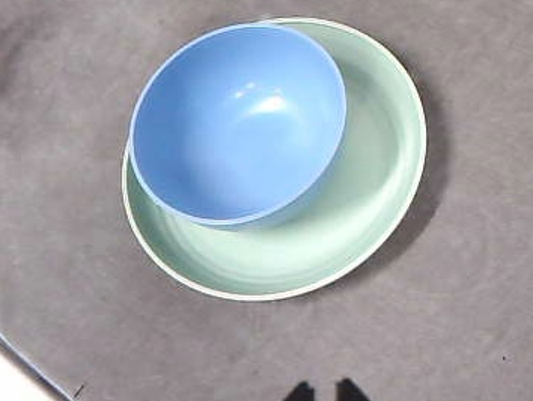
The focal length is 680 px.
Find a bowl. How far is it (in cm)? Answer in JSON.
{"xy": [240, 121], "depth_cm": 46.0}
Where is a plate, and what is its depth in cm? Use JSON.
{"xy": [362, 183], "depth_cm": 43.1}
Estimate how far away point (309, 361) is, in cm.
40.3
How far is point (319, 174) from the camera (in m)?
0.390
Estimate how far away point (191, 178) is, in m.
0.442
